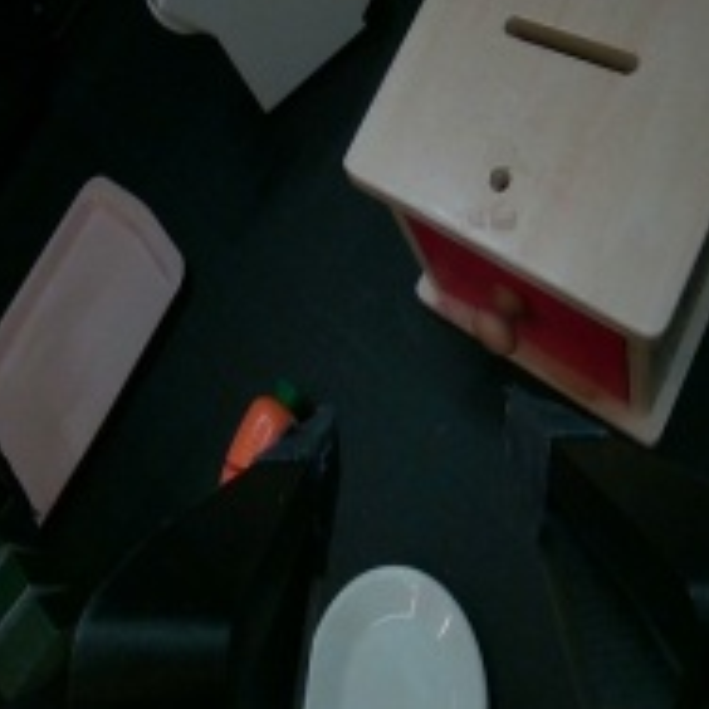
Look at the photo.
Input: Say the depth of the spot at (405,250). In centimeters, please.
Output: 41.5 cm
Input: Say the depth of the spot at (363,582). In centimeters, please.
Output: 34.4 cm
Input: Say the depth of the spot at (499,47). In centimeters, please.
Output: 28.2 cm
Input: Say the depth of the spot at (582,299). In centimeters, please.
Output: 23.7 cm
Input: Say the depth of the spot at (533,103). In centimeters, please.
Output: 26.7 cm
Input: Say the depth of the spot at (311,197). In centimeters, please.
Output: 46.2 cm
